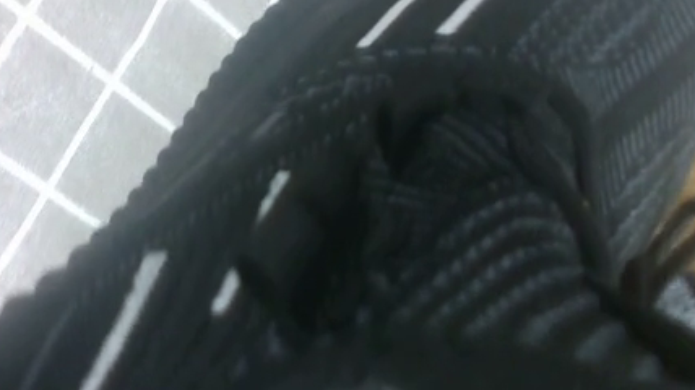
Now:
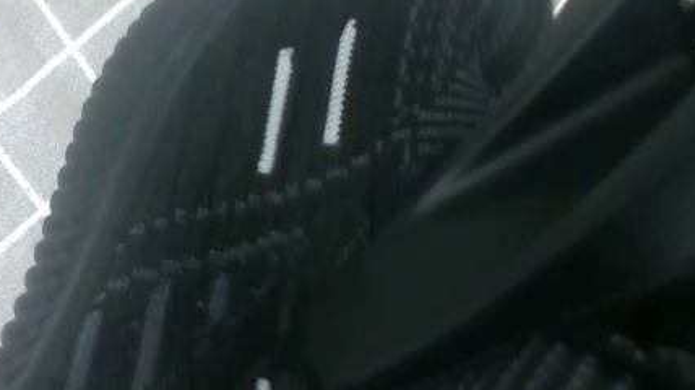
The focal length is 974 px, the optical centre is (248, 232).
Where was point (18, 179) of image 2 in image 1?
[81, 59]
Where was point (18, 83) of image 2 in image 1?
out of view
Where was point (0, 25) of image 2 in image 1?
out of view
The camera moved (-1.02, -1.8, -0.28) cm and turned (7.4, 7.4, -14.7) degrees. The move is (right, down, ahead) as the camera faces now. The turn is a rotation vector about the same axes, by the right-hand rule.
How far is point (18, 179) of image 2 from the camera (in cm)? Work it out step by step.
In image 1: (81, 59)
Lens distortion: small
Corrected for the turn = (81, 59) rotated by (-7.4, -7.4, 14.7) degrees = (-12, 129)
Shift in y = 129 - 179 = -50 px
Pixels from centre = 129 - 232 = -103 px
Depth = (focal length * move down - pixels from centre * move ahead) / shift = (974 * (-1.8) - (-103) * (-0.28)) / (-50) = (-1753.2 - 28.84) / (-50) = -1782.04 / (-50) = 35.6 cm
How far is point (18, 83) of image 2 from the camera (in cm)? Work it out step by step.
In image 1: out of view, so can't triangulate
Depth by eye: about 35.7 cm
